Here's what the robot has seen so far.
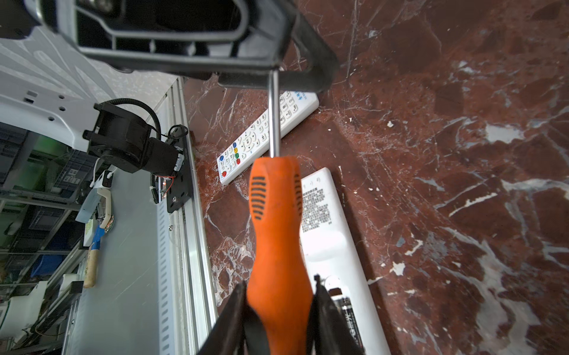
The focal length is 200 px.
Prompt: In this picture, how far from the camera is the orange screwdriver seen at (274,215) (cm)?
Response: around 7.3 centimetres

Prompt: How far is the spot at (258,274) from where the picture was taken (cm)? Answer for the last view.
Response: around 7.5 centimetres

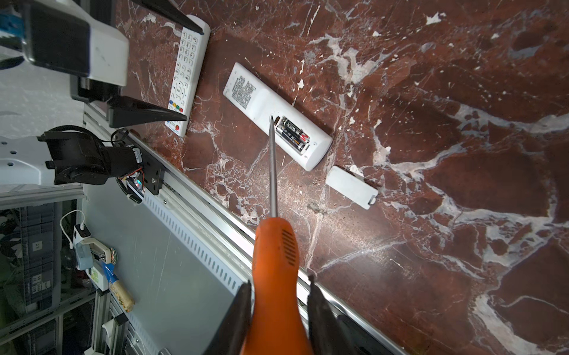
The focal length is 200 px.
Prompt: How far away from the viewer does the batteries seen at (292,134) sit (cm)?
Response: around 25.8 centimetres

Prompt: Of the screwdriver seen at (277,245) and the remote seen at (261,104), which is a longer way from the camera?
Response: the remote

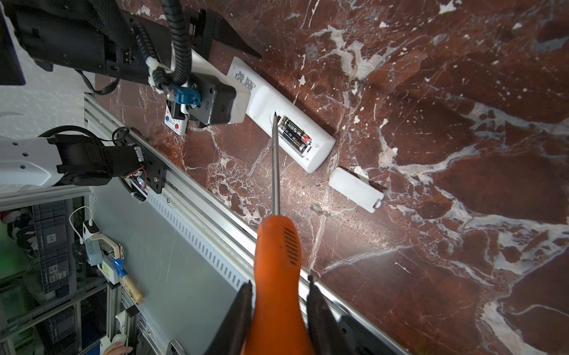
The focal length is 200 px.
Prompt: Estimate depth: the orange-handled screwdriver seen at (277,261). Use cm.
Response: around 7.9 centimetres

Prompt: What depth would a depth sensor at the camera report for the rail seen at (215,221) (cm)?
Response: around 37.7 centimetres

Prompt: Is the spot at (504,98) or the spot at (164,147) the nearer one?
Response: the spot at (504,98)

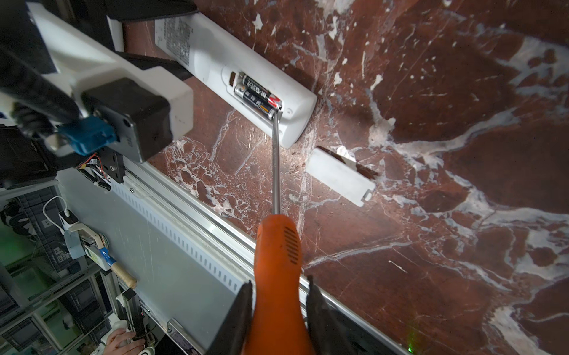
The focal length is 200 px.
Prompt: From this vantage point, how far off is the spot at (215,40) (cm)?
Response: around 17.3 centimetres

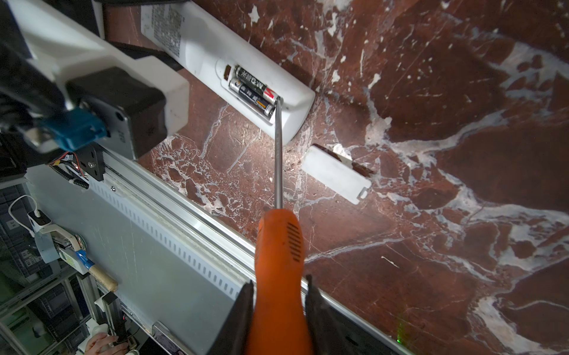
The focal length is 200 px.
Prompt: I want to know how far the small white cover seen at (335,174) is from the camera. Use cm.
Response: around 17.4 centimetres

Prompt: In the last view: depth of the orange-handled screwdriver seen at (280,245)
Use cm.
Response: around 8.4 centimetres

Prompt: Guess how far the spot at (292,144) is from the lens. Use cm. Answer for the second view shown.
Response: around 26.0 centimetres

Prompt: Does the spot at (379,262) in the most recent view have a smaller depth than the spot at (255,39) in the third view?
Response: yes

